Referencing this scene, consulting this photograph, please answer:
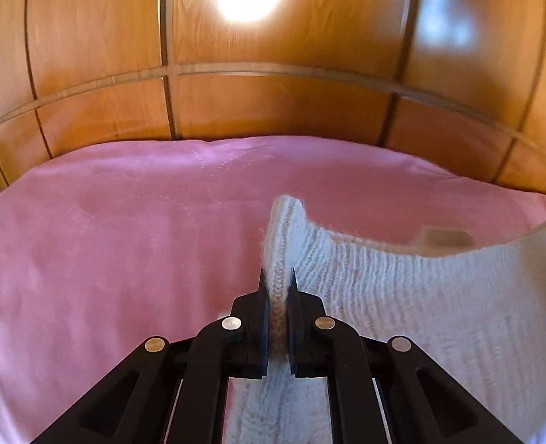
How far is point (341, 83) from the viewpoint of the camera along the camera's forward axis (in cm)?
34.1

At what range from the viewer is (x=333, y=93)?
35.4cm

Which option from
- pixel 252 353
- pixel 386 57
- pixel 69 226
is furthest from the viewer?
pixel 386 57

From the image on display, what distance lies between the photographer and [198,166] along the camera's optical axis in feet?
1.10

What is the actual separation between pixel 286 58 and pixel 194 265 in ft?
1.04

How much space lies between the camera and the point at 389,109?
363 millimetres

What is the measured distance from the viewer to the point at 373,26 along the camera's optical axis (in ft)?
0.87

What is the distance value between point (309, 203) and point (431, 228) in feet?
0.55

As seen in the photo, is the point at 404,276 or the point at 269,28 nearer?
the point at 404,276

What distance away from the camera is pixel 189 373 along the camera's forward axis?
5.5cm

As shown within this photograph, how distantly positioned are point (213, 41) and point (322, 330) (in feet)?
1.29

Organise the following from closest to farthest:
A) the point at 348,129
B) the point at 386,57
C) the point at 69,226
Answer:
1. the point at 69,226
2. the point at 386,57
3. the point at 348,129

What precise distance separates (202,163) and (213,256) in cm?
16.4

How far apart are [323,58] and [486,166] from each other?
0.46 metres

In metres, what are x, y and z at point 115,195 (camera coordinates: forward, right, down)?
(0.287, -0.216, -0.035)

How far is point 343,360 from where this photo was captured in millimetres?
60

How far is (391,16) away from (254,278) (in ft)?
1.36

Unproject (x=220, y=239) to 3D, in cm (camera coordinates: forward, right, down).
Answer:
(24.9, -5.3, 1.8)

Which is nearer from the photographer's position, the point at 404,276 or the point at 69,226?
the point at 404,276

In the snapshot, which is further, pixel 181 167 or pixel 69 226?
pixel 181 167

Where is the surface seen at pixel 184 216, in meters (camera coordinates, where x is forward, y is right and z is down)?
(0.267, -0.101, -0.006)

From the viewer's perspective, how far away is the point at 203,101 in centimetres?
36.6

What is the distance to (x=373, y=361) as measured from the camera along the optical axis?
0.213 feet
